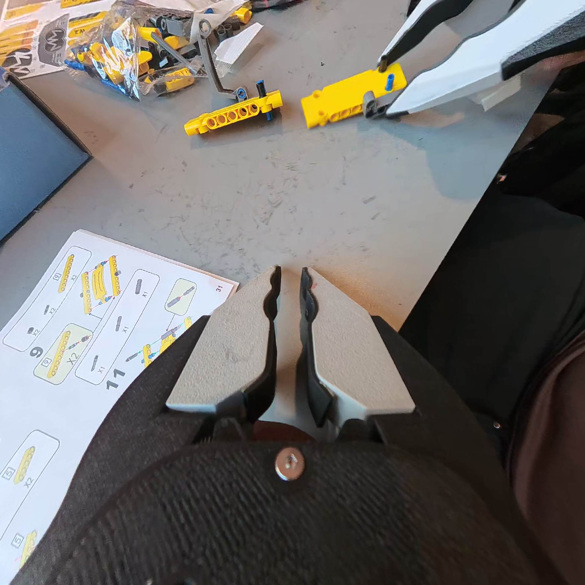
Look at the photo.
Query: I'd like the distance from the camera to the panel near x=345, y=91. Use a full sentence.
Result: The panel near x=345, y=91 is at a depth of 18.1 cm.
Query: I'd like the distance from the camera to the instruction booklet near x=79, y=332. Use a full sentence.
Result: The instruction booklet near x=79, y=332 is at a depth of 15.0 cm.
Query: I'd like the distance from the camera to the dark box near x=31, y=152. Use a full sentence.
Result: The dark box near x=31, y=152 is at a depth of 16.2 cm.
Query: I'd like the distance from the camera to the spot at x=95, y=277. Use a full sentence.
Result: The spot at x=95, y=277 is at a depth of 16.1 cm.
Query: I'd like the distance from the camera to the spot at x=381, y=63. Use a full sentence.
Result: The spot at x=381, y=63 is at a depth of 17.3 cm.
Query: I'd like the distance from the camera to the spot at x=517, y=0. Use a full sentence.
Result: The spot at x=517, y=0 is at a depth of 15.2 cm.
